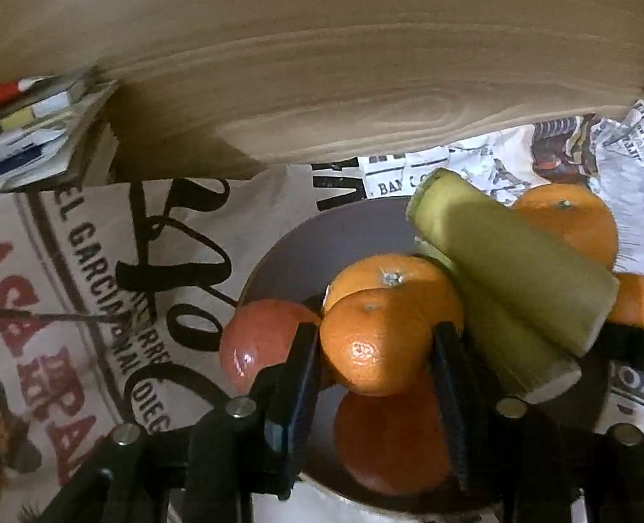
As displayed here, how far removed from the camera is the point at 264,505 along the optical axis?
146mm

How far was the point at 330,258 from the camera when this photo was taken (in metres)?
0.227

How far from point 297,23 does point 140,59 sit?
0.100 meters

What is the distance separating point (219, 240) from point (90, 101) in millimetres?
114

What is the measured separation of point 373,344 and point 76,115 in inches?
6.31

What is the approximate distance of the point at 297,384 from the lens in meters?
0.086

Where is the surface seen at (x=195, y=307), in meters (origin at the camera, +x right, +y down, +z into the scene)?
(-0.077, 0.028, 0.228)

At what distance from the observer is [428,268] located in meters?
0.167

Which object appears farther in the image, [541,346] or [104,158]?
[104,158]

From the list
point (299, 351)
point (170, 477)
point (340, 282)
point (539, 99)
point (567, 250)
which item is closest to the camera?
point (170, 477)

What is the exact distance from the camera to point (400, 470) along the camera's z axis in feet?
0.378

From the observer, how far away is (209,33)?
0.656 ft

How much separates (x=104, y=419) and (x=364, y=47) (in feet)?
0.885

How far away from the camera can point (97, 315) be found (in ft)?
0.555

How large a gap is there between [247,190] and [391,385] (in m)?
0.160

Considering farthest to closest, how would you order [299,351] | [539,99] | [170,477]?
1. [539,99]
2. [299,351]
3. [170,477]

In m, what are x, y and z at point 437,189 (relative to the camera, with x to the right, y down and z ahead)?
(0.053, -0.033, 0.175)

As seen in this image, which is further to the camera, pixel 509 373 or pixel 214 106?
pixel 214 106

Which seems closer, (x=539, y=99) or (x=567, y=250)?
(x=567, y=250)

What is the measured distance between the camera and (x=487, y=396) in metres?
0.077

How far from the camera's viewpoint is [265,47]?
0.216 m

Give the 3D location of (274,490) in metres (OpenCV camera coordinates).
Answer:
(-0.010, 0.044, 0.066)

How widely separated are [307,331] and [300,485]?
0.288 feet
